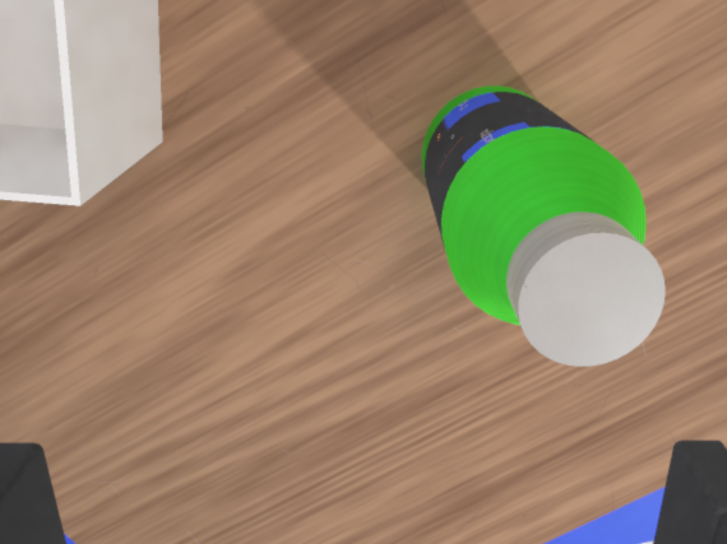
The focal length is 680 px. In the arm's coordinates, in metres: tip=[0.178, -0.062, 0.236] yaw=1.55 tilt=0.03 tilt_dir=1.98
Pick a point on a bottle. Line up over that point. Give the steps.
Bottle: at (542, 226)
Spot straight below the gripper: (366, 200)
Gap right in the picture ≈ 0.038 m
Gap up in the picture ≈ 0.030 m (as if seen from straight overhead; perspective puts the point's pixel below the landing spot)
Picture right, in the arm's axes = (cos(yaw), sin(yaw)) = (cos(1.55), sin(1.55)) = (0.021, 1.000)
Picture up, in the arm's axes = (-sin(yaw), cos(yaw)) = (-1.000, 0.021)
Move = gap right × picture right + gap up × picture up = 0.038 × (0.021, 1.000) + 0.030 × (-1.000, 0.021) = (-0.029, 0.039) m
Target = tip + move = (0.178, -0.062) + (-0.029, 0.039) = (0.149, -0.023) m
Length of the move = √((-0.029)² + 0.039²) = 0.049 m
Already lined up (within 0.02 m)? 0.049 ≥ 0.02, so no
